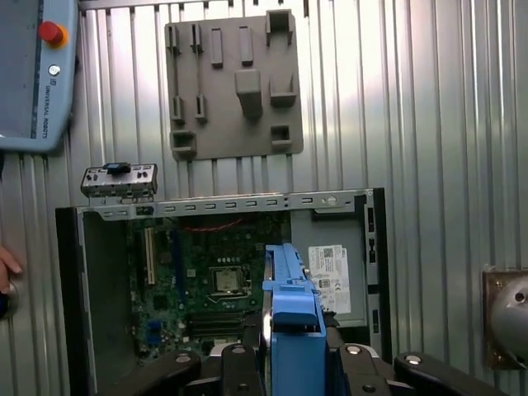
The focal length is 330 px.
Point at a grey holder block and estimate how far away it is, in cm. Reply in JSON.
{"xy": [248, 90], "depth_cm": 37.3}
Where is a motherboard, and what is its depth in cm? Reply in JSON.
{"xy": [196, 266], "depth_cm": 50.7}
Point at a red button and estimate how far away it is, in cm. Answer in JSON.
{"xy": [50, 32], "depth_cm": 46.6}
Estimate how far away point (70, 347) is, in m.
0.357
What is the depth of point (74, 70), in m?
0.521
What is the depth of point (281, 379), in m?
0.123
